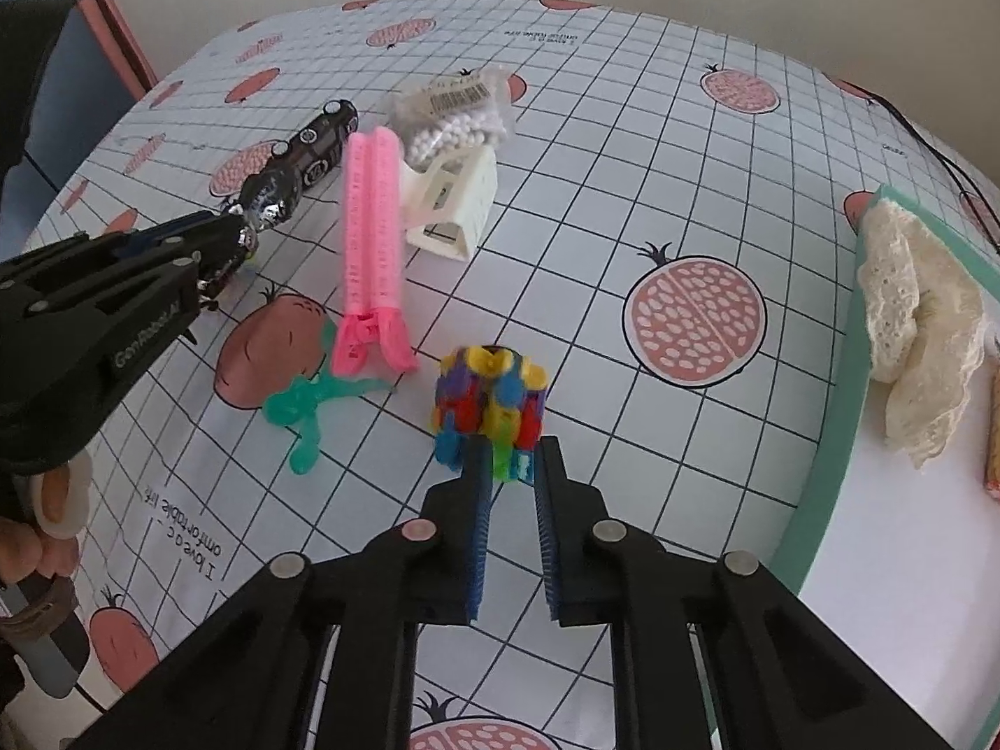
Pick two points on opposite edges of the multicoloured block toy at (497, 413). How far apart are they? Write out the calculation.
Real size ≈ 3.6 cm
Edge pixels: (432, 402), (543, 422)
Size in the image = √((543 - 432)² + (422 - 402)²) = 113 px
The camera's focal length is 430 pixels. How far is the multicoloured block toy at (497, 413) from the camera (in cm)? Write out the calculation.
Distance = focal length · real size / size in the image = 430 · 3.6 / 113 = 13.7 cm
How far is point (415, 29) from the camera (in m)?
0.347
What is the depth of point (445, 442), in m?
0.129
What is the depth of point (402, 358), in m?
0.163
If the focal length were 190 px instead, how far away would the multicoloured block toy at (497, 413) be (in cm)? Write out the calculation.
Distance = focal length · real size / size in the image = 190 · 3.6 / 113 = 6.1 cm
